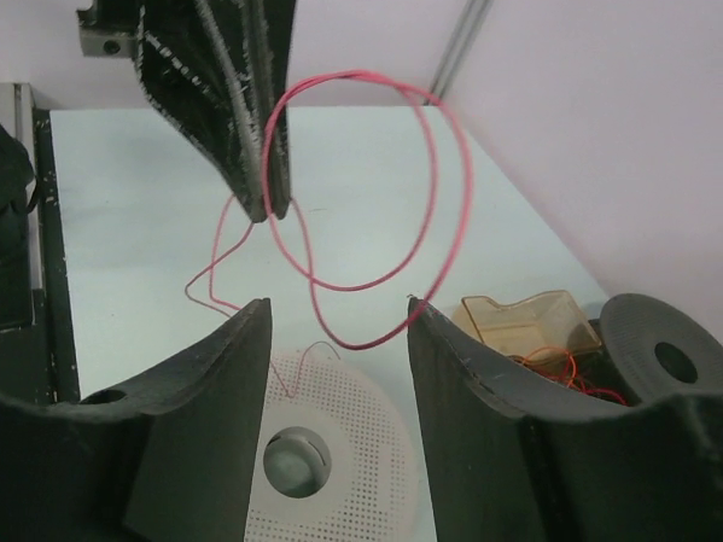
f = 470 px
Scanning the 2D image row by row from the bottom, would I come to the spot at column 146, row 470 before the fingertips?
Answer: yes
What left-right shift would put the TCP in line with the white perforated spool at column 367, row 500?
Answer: 2 cm to the right
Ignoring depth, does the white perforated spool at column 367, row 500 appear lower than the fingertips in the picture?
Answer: yes
